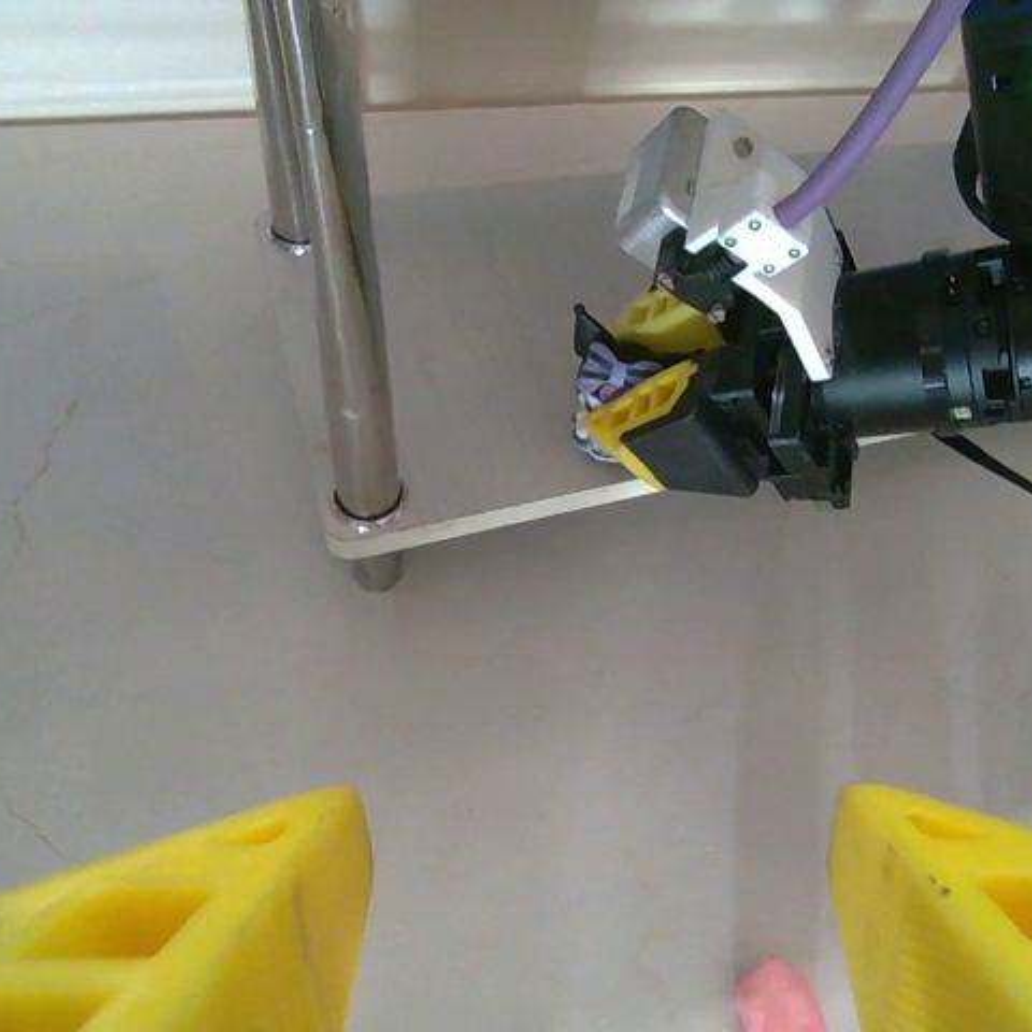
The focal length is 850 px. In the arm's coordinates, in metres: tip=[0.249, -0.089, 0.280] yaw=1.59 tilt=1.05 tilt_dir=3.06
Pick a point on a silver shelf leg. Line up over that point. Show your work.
Silver shelf leg: pixel (314, 65)
Where the gripper would land: (482, 1002)
Error right in the picture ≈ -0.059 m
Error up in the picture ≈ 0.159 m
Picture right, in the arm's axes = (cos(yaw), sin(yaw)) = (cos(1.59), sin(1.59)) = (-0.019, 1.000)
Picture up, in the arm's axes = (-sin(yaw), cos(yaw)) = (-1.000, -0.019)
Move = error right * picture right + error up * picture up = -0.059 * (-0.019, 1.000) + 0.159 * (-1.000, -0.019) = (-0.158, -0.062) m
Target = tip + move = (0.249, -0.089) + (-0.158, -0.062) = (0.091, -0.151) m
Distance to move = sqrt((-0.158)^2 + (-0.062)^2) = 0.170 m
Lined up before moving (within 0.02 m)? 0.170 >= 0.02, so no
